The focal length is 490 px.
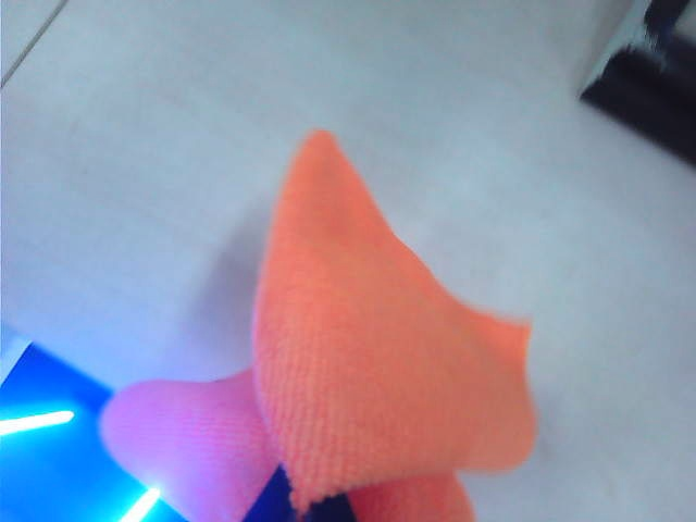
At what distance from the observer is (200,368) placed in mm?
304

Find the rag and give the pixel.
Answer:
(370,348)

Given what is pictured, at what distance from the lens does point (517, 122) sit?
1.088ft

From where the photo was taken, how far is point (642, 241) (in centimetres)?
32.7

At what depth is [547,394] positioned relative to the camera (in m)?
0.313

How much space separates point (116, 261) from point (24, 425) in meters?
0.111

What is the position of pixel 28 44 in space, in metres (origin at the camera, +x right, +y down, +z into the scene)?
(-0.212, -0.140, 0.321)

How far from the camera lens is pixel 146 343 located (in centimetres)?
30.4

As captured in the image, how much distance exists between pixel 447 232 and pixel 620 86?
0.139 m

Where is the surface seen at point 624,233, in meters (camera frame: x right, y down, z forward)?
(0.178, -0.017, 0.327)

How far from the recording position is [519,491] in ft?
1.005

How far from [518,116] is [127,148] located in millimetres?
255

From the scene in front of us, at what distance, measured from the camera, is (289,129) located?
0.323 metres

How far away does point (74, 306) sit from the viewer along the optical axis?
304 mm

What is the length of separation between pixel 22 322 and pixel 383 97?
0.266 meters
